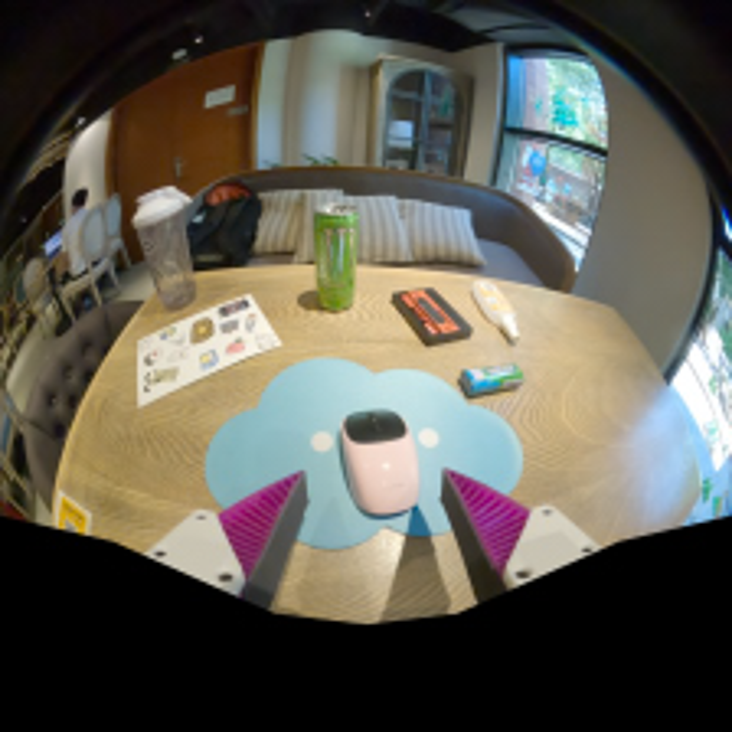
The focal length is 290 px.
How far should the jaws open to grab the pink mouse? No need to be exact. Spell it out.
Six centimetres.
